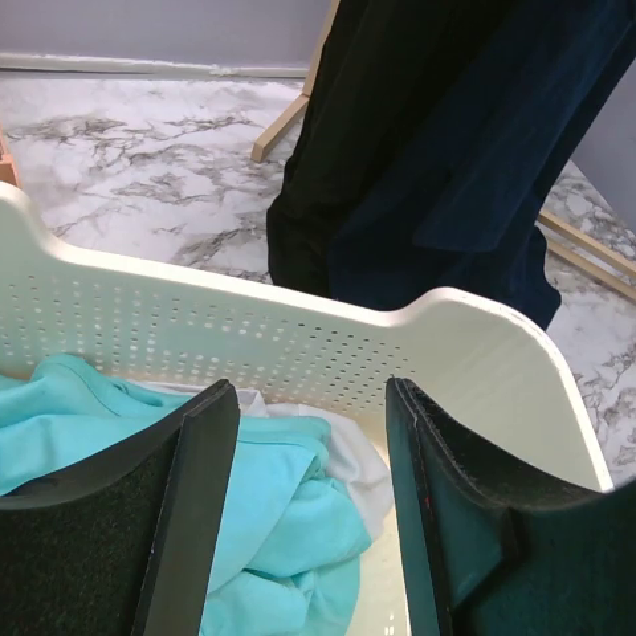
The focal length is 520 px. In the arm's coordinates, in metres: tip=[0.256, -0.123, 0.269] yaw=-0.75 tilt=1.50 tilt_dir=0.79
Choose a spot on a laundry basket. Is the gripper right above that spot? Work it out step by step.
Laundry basket: pixel (301, 398)
Where the gripper would land: (195, 563)
Offset right in the picture ≈ 0.054 m
Offset up in the picture ≈ 0.104 m
Picture right, in the arm's axes = (cos(yaw), sin(yaw)) = (cos(-0.75), sin(-0.75)) = (0.732, -0.682)
Picture up, in the arm's axes = (-sin(yaw), cos(yaw)) = (0.682, 0.732)
Move = offset right · picture right + offset up · picture up = 0.054 · (0.732, -0.682) + 0.104 · (0.682, 0.732) = (0.110, 0.039) m
Goal = tip + move = (0.256, -0.123) + (0.110, 0.039) = (0.366, -0.084) m
Distance to move = √(0.110² + 0.039²) = 0.117 m
Lined up (within 0.02 m)? 0.117 ≥ 0.02, so no
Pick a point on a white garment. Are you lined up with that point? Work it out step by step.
White garment: pixel (358, 464)
Where the gripper would land: (195, 563)
Offset right in the picture ≈ 0.099 m
Offset up in the picture ≈ 0.062 m
Picture right, in the arm's axes = (cos(yaw), sin(yaw)) = (cos(-0.75), sin(-0.75)) = (0.732, -0.682)
Picture up, in the arm's axes = (-sin(yaw), cos(yaw)) = (0.682, 0.732)
Move = offset right · picture right + offset up · picture up = 0.099 · (0.732, -0.682) + 0.062 · (0.682, 0.732) = (0.115, -0.022) m
Goal = tip + move = (0.256, -0.123) + (0.115, -0.022) = (0.371, -0.145) m
Distance to move = √(0.115² + (-0.022)²) = 0.117 m
Lined up (within 0.02 m)? 0.117 ≥ 0.02, so no
